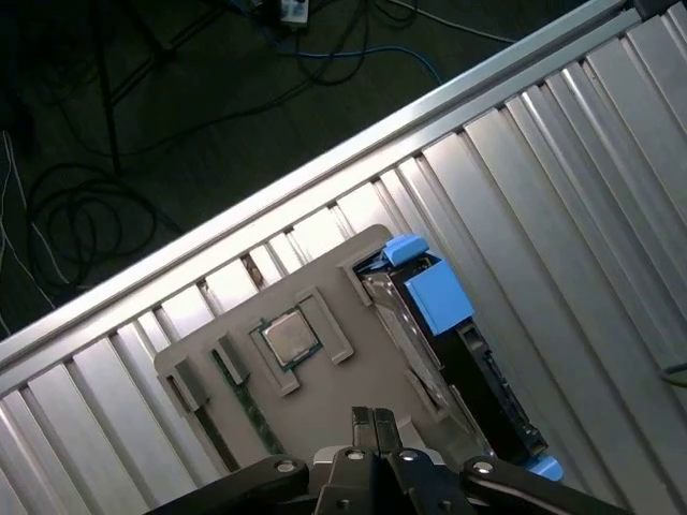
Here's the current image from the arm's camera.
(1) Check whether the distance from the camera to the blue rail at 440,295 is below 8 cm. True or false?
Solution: false
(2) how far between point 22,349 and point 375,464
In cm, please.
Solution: around 33 cm
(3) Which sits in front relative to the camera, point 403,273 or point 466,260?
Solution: point 403,273
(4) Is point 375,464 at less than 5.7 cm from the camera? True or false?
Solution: false
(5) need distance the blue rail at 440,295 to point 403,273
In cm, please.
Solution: around 2 cm
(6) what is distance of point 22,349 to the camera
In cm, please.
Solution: around 32 cm
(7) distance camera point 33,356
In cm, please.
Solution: around 33 cm
